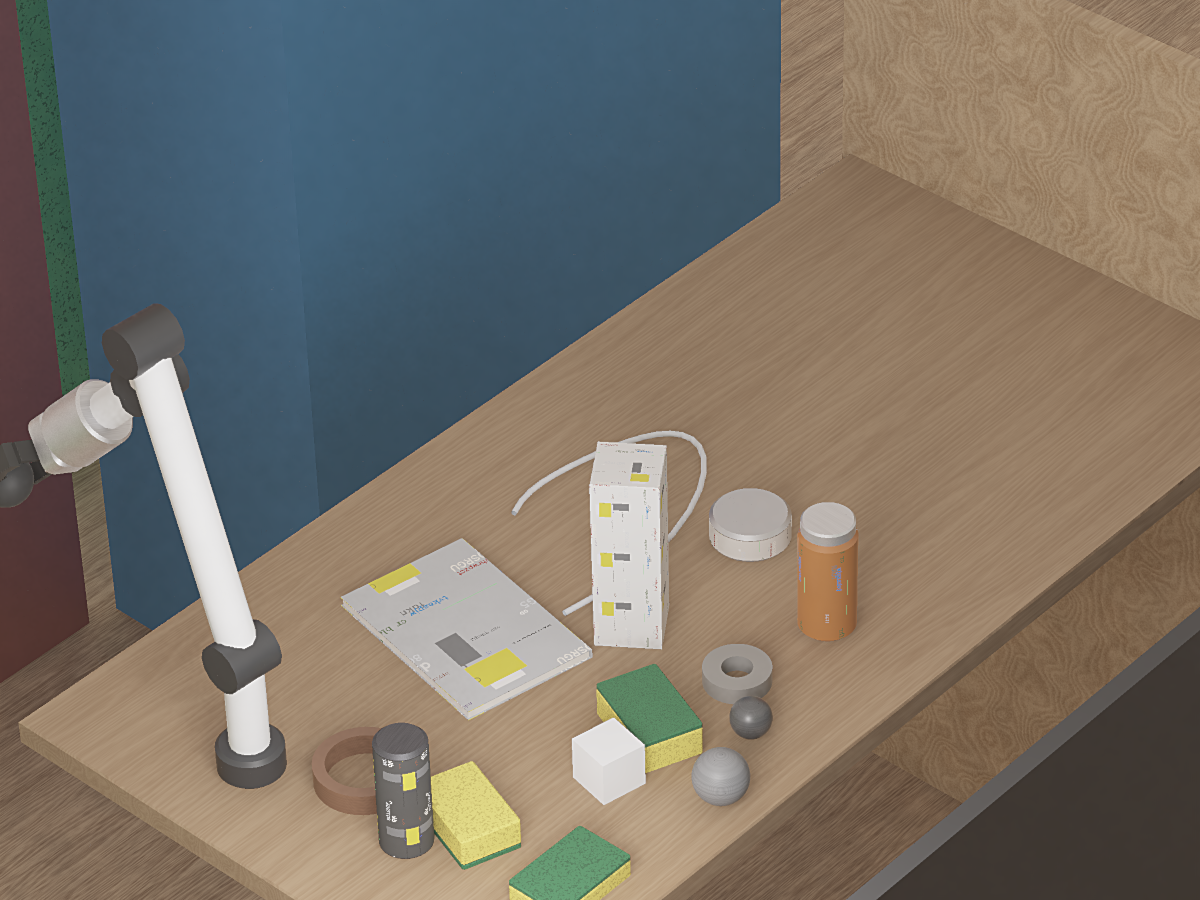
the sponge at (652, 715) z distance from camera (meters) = 4.5
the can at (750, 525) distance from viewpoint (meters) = 4.7
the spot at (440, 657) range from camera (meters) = 4.6
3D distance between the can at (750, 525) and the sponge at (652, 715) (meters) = 0.3
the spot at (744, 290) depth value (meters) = 5.1
